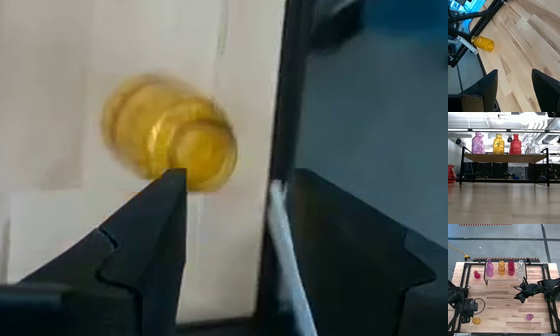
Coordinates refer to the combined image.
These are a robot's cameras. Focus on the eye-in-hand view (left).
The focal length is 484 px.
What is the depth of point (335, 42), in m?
1.369
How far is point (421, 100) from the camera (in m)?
1.496
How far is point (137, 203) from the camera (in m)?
0.084
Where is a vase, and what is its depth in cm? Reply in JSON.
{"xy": [167, 132], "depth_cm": 24.6}
